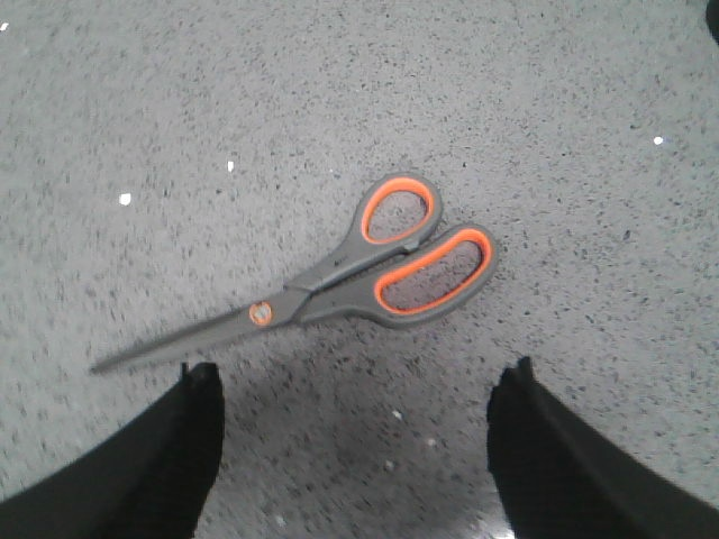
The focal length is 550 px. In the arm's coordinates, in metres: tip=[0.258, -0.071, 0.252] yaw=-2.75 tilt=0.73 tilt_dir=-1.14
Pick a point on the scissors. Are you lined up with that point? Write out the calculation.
Scissors: at (318, 294)
Spot straight below the gripper: (358, 437)
Offset right in the picture ≈ -0.020 m
Offset up in the picture ≈ 0.064 m
Picture right, in the arm's axes = (cos(yaw), sin(yaw)) = (cos(-2.75), sin(-2.75)) = (-0.924, -0.382)
Picture up, in the arm's axes = (-sin(yaw), cos(yaw)) = (0.382, -0.924)
Move = offset right × picture right + offset up × picture up = -0.020 × (-0.924, -0.382) + 0.064 × (0.382, -0.924) = (0.043, -0.051) m
Goal = tip + move = (0.258, -0.071) + (0.043, -0.051) = (0.301, -0.122) m
Distance to move = √(0.043² + (-0.051)²) = 0.067 m
Lined up (within 0.02 m)? 0.067 ≥ 0.02, so no
